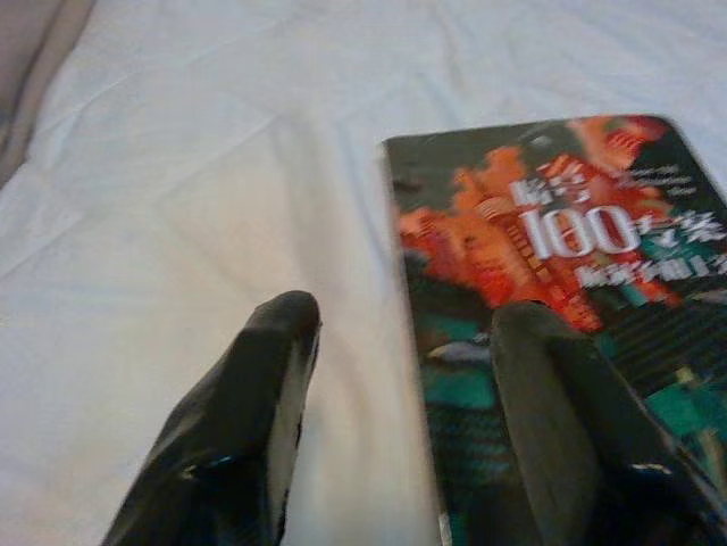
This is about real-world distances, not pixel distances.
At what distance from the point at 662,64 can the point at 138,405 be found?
34.0 centimetres

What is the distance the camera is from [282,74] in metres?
0.284

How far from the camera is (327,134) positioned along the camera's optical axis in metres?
0.244

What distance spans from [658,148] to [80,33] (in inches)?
14.67

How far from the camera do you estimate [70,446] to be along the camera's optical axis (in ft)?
0.489

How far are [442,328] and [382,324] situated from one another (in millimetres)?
23

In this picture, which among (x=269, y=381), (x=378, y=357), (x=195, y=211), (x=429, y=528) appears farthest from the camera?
(x=195, y=211)

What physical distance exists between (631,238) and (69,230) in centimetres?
24.1

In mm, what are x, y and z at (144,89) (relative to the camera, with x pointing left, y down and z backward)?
(134, -113, -278)

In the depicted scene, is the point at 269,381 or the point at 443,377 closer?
the point at 269,381

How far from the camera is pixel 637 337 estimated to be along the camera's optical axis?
0.157 meters

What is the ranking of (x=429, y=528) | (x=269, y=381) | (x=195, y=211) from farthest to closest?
(x=195, y=211), (x=429, y=528), (x=269, y=381)

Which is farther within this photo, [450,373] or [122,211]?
[122,211]

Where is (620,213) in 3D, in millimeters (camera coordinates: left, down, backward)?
(-106, -26, -190)

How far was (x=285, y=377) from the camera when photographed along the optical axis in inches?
2.70

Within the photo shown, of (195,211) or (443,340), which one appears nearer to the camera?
(443,340)

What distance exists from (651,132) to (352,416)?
0.193 meters

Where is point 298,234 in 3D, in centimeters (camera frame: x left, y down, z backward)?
(2.9, -1.8, -20.1)

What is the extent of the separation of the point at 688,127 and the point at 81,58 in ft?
1.223

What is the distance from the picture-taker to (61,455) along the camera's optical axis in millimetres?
147

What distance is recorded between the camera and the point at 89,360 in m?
0.167

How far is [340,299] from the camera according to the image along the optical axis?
0.585 ft

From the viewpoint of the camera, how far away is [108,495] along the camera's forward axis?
0.140 m
